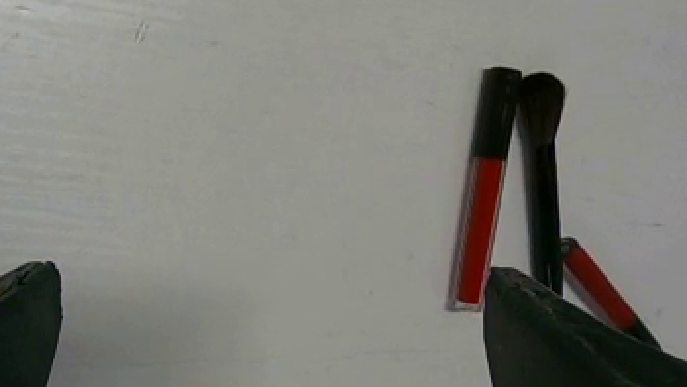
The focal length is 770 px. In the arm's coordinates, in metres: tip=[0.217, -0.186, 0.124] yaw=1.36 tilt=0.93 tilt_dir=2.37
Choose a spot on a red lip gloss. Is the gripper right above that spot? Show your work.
Red lip gloss: pixel (499, 89)
Spot straight below the gripper: (74, 208)
Gap right in the image: about 0.175 m
Gap up in the image: about 0.037 m
Image right, in the arm's axes = (cos(yaw), sin(yaw)) = (cos(1.36), sin(1.36)) = (0.209, 0.978)
Image up, in the arm's axes = (-sin(yaw), cos(yaw)) = (-0.978, 0.209)
Move = gap right * image right + gap up * image up = 0.175 * (0.209, 0.978) + 0.037 * (-0.978, 0.209) = (0.000, 0.179) m
Target = tip + move = (0.217, -0.186) + (0.000, 0.179) = (0.217, -0.007) m
Distance to move = sqrt(0.000^2 + 0.179^2) = 0.179 m
Lined up (within 0.02 m)? 0.179 >= 0.02, so no
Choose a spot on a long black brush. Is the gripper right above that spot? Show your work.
Long black brush: pixel (542, 95)
Spot straight below the gripper: (74, 208)
Gap right in the image: about 0.202 m
Gap up in the image: about 0.035 m
Image right, in the arm's axes = (cos(yaw), sin(yaw)) = (cos(1.36), sin(1.36)) = (0.209, 0.978)
Image up, in the arm's axes = (-sin(yaw), cos(yaw)) = (-0.978, 0.209)
Move = gap right * image right + gap up * image up = 0.202 * (0.209, 0.978) + 0.035 * (-0.978, 0.209) = (0.008, 0.205) m
Target = tip + move = (0.217, -0.186) + (0.008, 0.205) = (0.225, 0.019) m
Distance to move = sqrt(0.008^2 + 0.205^2) = 0.205 m
Lined up (within 0.02 m)? 0.205 >= 0.02, so no
